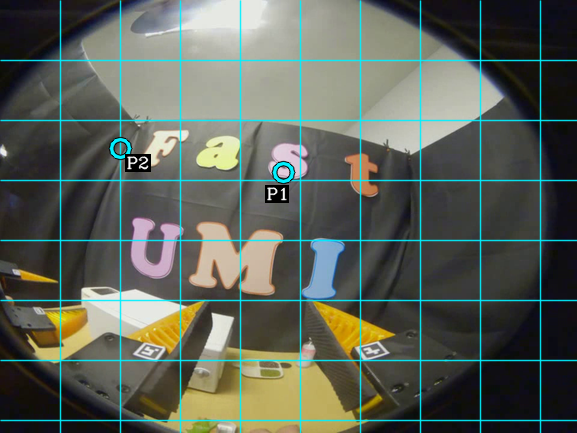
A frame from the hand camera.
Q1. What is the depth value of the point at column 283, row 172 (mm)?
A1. 892

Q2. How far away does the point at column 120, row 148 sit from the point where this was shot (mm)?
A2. 803

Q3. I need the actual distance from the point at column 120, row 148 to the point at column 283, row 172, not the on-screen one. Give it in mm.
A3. 1081

